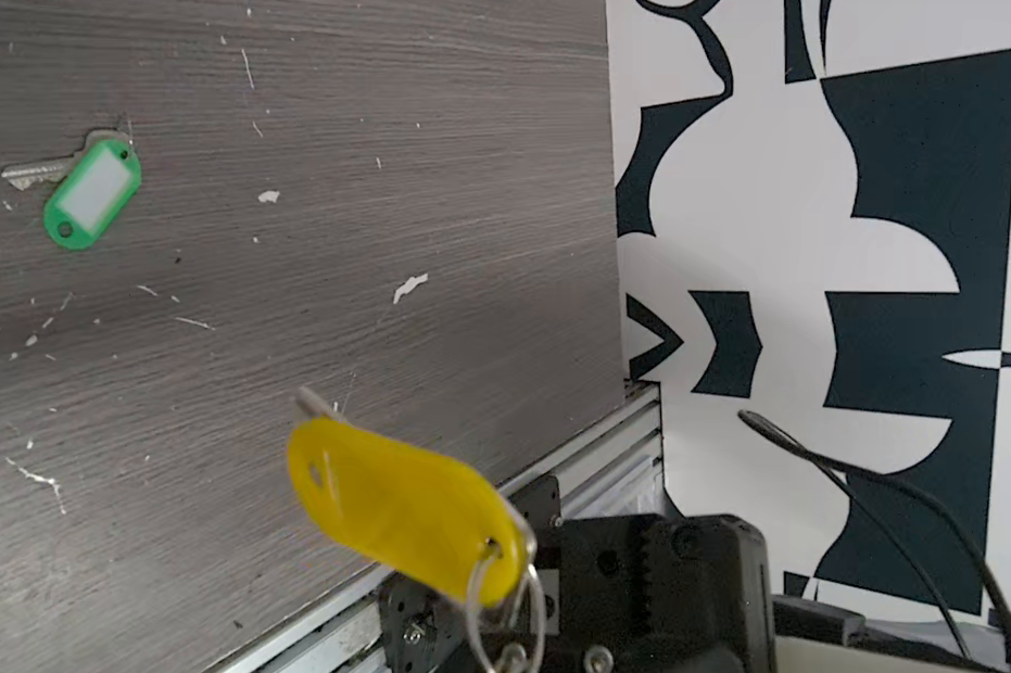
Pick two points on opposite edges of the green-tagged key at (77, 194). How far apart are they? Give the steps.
Real size ≈ 4.1 cm
Opposite edges: (43, 209), (140, 168)
Apparent size = √((140 - 43)² + (209 - 168)²) = 105 px
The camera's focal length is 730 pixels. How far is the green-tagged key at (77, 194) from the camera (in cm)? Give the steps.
Distance from the camera = focal length × real size / apparent size = 730 × 4.1 / 105 = 28.5 cm
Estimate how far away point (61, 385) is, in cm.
29.8
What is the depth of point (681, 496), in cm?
76.6
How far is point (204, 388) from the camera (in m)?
0.35
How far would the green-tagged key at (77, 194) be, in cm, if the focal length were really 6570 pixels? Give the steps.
Distance from the camera = focal length × real size / apparent size = 6570 × 4.1 / 105 = 256.5 cm
